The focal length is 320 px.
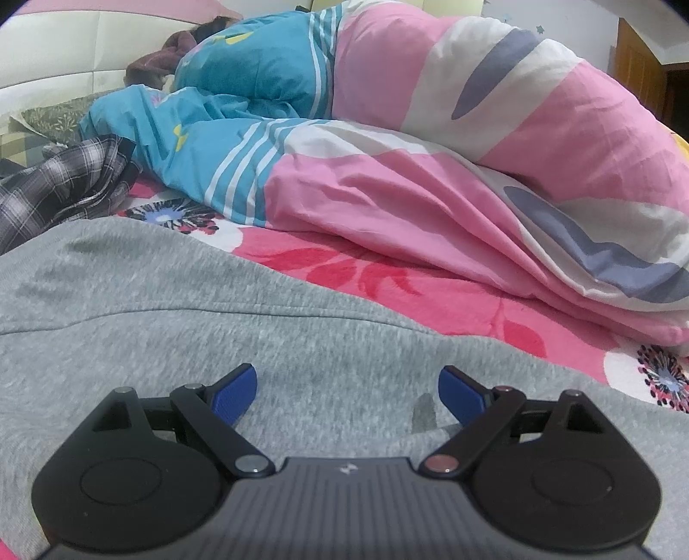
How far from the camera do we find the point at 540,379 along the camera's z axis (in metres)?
0.170

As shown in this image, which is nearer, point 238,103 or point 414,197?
point 414,197

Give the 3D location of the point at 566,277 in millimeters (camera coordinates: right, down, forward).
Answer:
(209, -16, 255)

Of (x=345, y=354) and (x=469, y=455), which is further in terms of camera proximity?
(x=345, y=354)

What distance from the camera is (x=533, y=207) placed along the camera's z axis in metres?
0.264

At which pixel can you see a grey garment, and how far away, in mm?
(172,310), 161 mm

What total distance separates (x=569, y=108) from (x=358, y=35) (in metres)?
0.339

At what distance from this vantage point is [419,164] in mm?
288

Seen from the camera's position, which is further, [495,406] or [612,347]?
[612,347]

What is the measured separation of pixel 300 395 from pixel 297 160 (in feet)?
0.836

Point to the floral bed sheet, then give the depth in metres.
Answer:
(388, 276), 0.283 metres

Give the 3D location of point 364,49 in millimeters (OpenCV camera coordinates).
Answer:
(22, -332, 342)

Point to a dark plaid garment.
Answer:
(65, 185)

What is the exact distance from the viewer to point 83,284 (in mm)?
150

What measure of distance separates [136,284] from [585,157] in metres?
0.372

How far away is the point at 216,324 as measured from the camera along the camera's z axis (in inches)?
6.44

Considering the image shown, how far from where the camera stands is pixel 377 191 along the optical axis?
300 millimetres

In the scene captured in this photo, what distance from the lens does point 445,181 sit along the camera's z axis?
28.6 centimetres

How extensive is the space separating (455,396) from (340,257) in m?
0.201

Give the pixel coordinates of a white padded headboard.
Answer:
(65,52)

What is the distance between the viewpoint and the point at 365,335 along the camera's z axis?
17.4 centimetres
